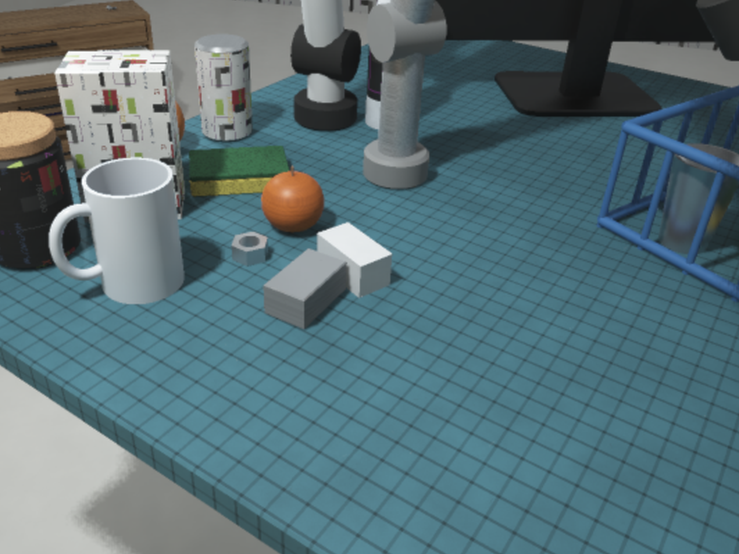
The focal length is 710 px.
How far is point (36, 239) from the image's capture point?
2.096ft

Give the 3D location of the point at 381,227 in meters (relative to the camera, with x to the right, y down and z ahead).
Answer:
(0.012, -0.053, 0.753)

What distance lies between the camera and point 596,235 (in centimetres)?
76.0

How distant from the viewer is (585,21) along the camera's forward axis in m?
1.01

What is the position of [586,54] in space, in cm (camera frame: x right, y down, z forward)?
(31.6, -32.4, 103.7)

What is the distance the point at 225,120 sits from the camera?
88.7 cm

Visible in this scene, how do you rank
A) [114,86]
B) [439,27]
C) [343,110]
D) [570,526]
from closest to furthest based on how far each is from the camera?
[570,526] → [114,86] → [439,27] → [343,110]

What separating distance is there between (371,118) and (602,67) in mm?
364

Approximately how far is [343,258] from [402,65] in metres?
0.24

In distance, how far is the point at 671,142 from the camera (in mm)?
672

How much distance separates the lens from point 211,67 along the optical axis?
0.85 m

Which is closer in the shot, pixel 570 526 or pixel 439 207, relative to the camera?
pixel 570 526

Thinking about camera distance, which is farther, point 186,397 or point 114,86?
point 114,86

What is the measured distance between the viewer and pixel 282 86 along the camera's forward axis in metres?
1.08

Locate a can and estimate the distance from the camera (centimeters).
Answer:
(224,86), 86.3 centimeters

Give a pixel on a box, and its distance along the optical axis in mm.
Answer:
(120, 111), 669 mm

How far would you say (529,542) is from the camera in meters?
0.45

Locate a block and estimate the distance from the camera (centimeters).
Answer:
[357,257], 64.0 centimeters

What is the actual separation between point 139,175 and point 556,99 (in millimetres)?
671

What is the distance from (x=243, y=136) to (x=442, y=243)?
13.09 inches
